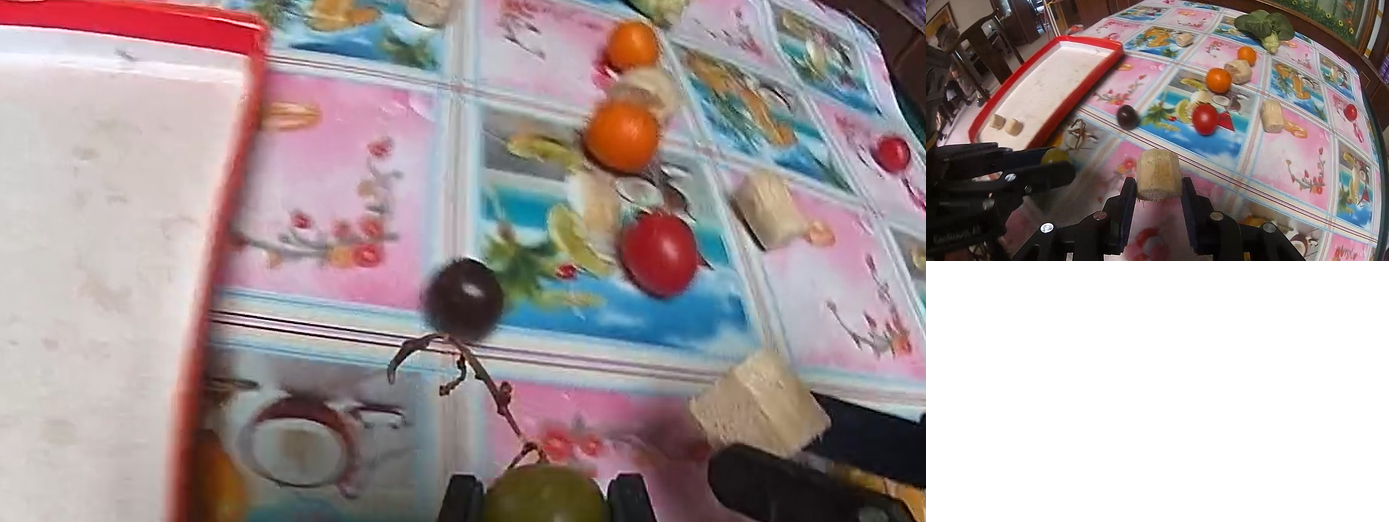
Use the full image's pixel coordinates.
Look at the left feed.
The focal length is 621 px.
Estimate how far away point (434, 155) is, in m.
0.252
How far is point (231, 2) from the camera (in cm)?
26.8
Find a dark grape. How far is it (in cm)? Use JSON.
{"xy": [464, 297], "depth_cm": 19.2}
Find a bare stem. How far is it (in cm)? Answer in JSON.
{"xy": [487, 381], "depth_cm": 20.1}
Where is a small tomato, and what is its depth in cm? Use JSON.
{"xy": [892, 154], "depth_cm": 42.2}
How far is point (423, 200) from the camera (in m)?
0.236
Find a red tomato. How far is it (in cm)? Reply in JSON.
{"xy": [660, 252], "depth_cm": 23.5}
